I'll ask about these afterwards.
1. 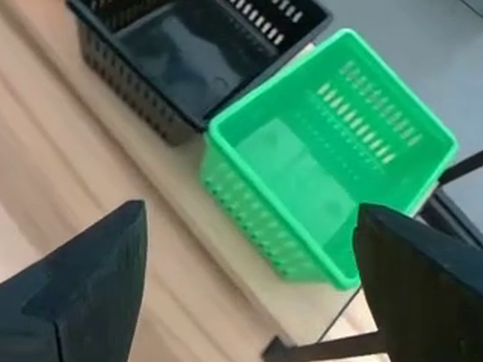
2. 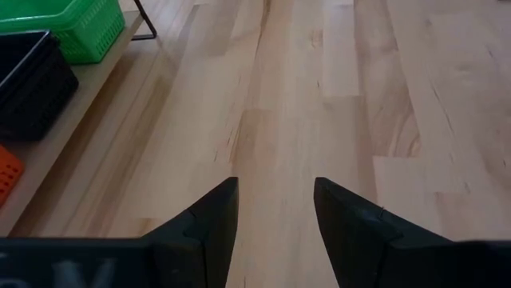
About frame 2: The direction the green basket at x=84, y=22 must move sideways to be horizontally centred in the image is right.
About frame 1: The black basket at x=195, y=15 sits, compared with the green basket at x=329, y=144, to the left in the photo.
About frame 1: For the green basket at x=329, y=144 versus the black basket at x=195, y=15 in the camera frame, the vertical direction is down.
